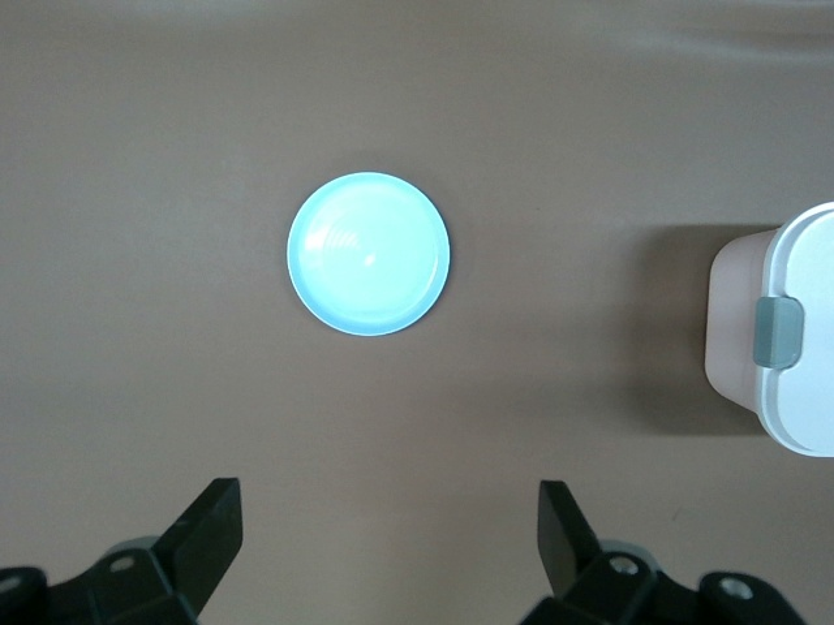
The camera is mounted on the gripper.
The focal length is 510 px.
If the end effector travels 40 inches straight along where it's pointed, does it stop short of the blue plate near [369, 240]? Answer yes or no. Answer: no
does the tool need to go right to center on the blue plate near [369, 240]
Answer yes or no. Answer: no
